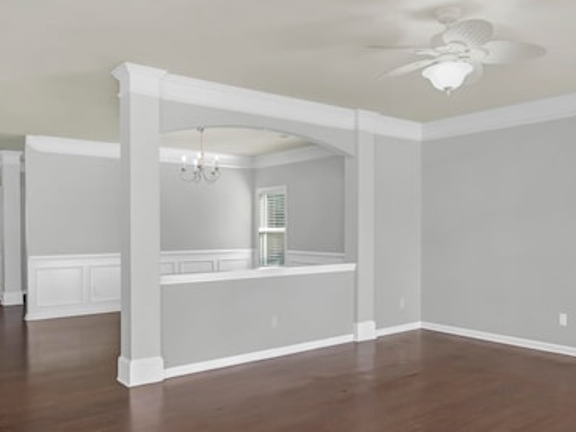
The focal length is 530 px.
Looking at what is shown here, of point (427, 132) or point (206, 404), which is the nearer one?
point (206, 404)

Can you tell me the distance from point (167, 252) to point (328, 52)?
616 centimetres

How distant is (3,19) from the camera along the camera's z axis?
3.62 m

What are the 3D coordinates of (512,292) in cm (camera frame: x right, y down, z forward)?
(255, 87, 577)

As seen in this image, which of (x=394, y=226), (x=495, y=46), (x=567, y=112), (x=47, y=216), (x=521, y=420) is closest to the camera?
(x=495, y=46)

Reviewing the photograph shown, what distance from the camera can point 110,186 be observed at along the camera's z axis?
28.8 ft

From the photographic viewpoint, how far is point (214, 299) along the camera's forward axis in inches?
203

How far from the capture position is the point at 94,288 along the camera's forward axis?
28.2 ft

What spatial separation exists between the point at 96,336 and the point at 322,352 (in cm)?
291

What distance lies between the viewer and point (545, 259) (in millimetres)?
5473

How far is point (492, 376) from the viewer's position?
4567 millimetres

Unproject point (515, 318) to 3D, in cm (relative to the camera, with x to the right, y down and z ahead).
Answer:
(257, 115, 573)

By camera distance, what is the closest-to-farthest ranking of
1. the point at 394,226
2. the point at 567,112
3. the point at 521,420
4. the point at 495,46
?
the point at 495,46 < the point at 521,420 < the point at 567,112 < the point at 394,226

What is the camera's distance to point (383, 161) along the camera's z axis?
21.1 ft

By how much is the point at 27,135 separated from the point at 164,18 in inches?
205

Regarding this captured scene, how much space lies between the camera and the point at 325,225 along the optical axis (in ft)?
27.1

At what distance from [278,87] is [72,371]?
10.8ft

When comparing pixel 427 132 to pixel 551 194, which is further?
pixel 427 132

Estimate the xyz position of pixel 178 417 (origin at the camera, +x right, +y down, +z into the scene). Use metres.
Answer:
(-0.77, 1.43, 3.79)

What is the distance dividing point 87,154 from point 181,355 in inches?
189

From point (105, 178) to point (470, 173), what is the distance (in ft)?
18.5

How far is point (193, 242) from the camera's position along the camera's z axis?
9.63 m
